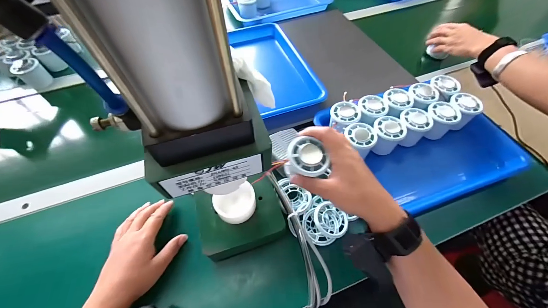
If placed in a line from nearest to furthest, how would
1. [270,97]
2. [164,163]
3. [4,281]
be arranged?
[164,163] → [270,97] → [4,281]

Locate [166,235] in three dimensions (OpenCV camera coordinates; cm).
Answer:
(-16.8, 12.7, 36.3)

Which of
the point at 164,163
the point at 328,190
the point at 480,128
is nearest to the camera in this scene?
the point at 164,163

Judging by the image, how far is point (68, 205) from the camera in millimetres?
444

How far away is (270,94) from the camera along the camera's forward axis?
10.24 inches

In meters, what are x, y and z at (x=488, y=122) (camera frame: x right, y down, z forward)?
(0.440, -0.065, 0.478)

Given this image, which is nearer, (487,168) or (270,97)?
(270,97)

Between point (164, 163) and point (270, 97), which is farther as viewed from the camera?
point (270, 97)

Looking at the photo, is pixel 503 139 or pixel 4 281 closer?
pixel 4 281

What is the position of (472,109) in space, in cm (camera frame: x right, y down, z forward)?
(39.0, -8.7, 45.7)

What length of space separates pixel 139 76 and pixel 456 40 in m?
0.70

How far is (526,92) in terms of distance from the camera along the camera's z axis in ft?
1.41

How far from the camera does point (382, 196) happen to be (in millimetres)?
282

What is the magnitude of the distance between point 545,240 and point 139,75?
93.9 cm

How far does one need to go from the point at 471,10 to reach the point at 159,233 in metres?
2.23

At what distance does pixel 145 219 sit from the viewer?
1.179ft

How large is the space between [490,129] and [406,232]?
1.245 ft

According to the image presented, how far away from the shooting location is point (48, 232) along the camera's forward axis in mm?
424

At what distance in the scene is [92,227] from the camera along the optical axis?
1.521ft

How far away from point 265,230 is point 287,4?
79.5 cm

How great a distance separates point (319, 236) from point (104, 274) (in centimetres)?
30.3

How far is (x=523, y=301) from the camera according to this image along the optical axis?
569 millimetres

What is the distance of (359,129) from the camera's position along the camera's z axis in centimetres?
42.7
